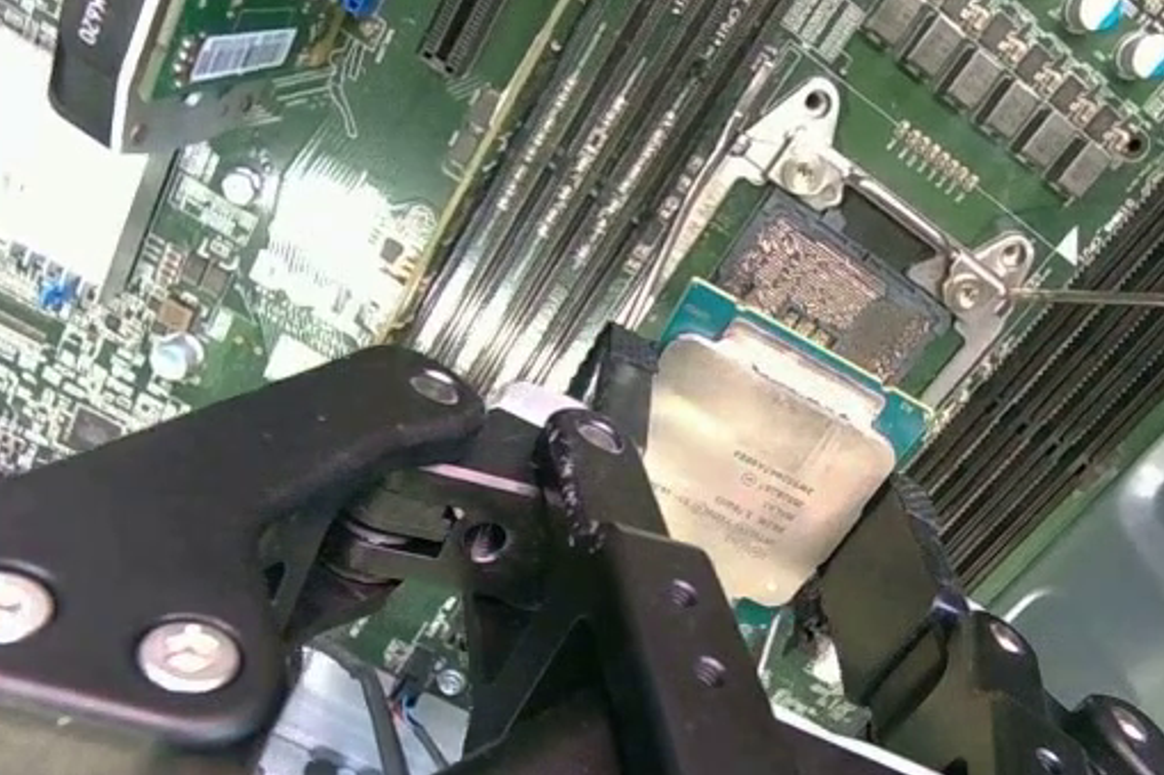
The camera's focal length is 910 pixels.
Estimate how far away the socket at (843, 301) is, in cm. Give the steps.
Real size ≈ 5.1 cm
Opposite edges: (741, 233), (922, 354)
Size in the image = √((922 − 741)² + (354 − 233)²) = 218 px
Distance from the camera = focal length × real size ÷ size in the image = 910 × 5.1 ÷ 218 = 21.3 cm
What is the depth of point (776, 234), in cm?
20.0
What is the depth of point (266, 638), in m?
0.07
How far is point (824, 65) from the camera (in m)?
0.18
